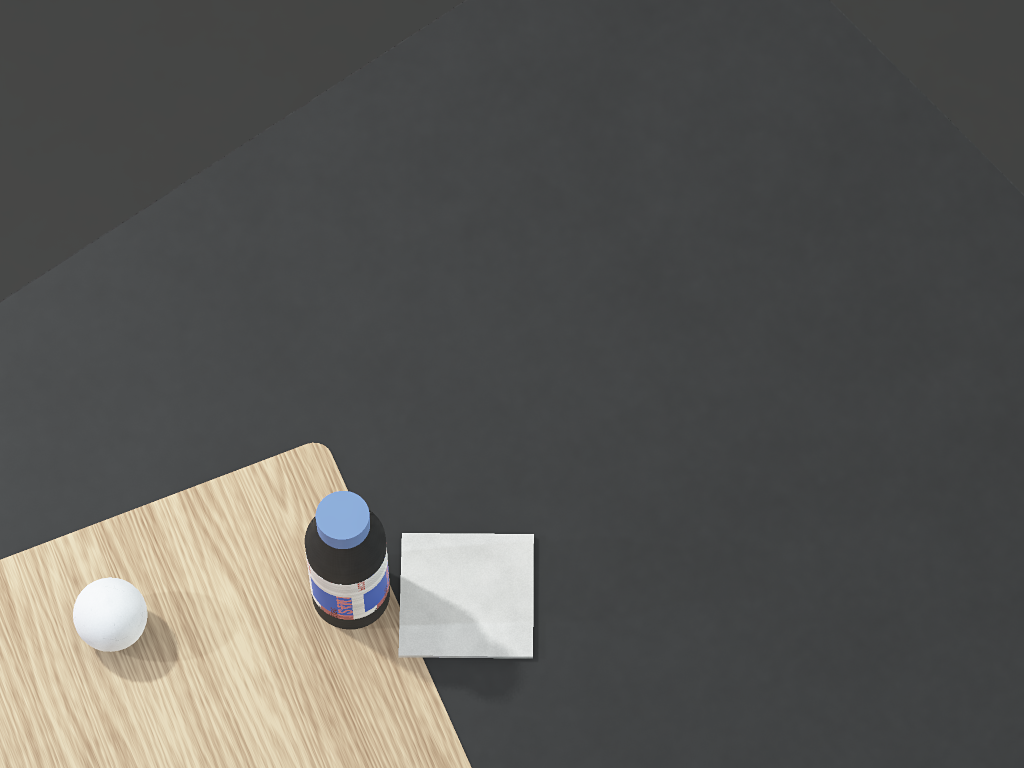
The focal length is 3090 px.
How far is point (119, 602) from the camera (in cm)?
177.2
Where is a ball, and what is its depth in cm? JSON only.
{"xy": [110, 614], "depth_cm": 176.9}
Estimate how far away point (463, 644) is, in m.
1.803
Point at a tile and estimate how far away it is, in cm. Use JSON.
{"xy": [466, 595], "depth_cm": 181.7}
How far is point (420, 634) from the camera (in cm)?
180.5
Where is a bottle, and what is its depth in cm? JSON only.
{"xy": [347, 562], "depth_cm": 173.6}
